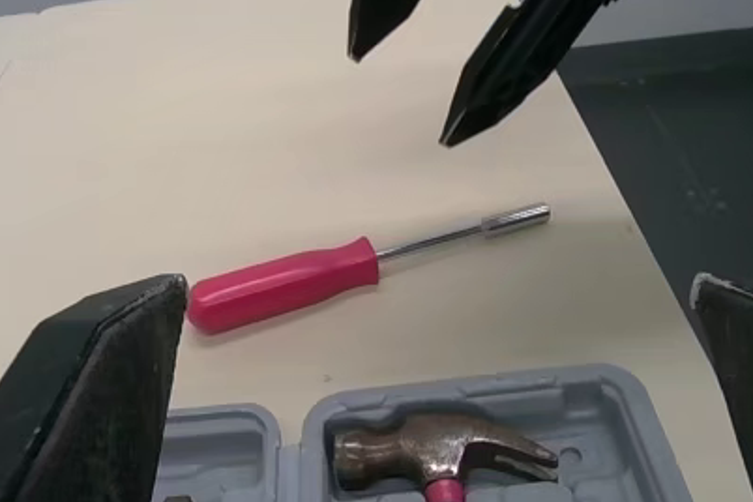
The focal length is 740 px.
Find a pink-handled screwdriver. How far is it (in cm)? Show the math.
Position in the image: (250, 295)
Opposite edges: (361, 238), (374, 283)
Size in the image = √((374 - 361)² + (283 - 238)²) = 47 px
Physical size ≈ 2.1 cm
Distance = focal length · physical size / size in the image = 740 · 2.1 / 47 = 33.1 cm
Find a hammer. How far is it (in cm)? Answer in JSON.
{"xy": [433, 450], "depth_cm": 24.5}
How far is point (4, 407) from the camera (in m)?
0.065
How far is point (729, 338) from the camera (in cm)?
9.3
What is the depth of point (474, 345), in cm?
29.8
